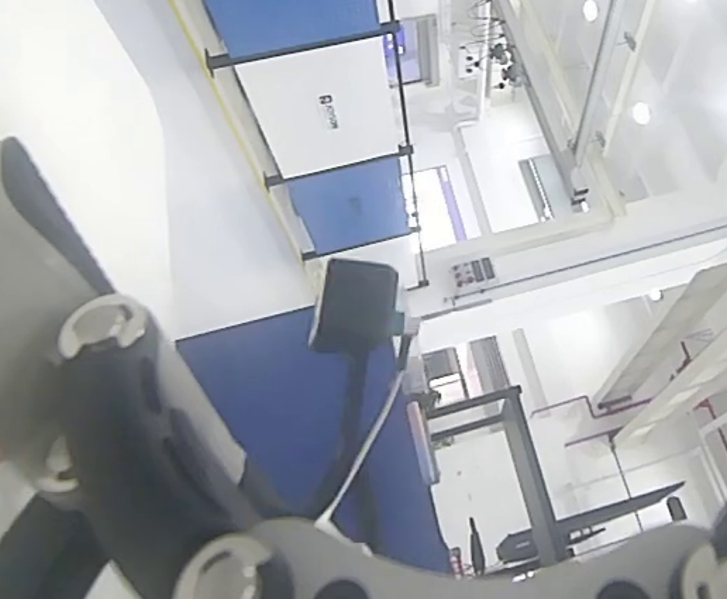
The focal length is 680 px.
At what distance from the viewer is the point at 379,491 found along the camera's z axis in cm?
64.1

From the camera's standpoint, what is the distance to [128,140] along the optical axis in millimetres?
608

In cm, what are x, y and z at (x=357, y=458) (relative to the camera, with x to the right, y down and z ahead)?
(-0.2, 6.6, 31.2)

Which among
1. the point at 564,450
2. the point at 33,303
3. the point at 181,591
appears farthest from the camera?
the point at 564,450

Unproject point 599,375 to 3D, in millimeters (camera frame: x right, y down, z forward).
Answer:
(2680, 904, 7751)

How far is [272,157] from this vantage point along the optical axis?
478.5cm

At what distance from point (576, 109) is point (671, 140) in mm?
1038

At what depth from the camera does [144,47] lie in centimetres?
292.7

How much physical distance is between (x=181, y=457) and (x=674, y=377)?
27.995 feet

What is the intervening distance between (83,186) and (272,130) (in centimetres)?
419.2

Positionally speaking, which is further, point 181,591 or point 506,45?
point 506,45

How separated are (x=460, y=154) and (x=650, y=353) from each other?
316.6cm

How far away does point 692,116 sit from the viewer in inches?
227.78

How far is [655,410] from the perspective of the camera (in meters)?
7.64

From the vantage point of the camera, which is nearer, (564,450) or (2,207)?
(2,207)

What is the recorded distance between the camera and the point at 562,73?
6573 millimetres

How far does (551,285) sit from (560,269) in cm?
24.6

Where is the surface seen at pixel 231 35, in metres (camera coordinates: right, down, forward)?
(-0.769, -1.480, 3.808)

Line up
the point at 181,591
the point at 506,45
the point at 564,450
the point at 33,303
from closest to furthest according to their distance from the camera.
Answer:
the point at 181,591 < the point at 33,303 < the point at 506,45 < the point at 564,450

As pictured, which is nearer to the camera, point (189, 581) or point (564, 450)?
point (189, 581)

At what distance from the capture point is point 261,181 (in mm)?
4823

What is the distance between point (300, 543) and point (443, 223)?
702.9 cm

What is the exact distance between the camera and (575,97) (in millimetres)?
6578
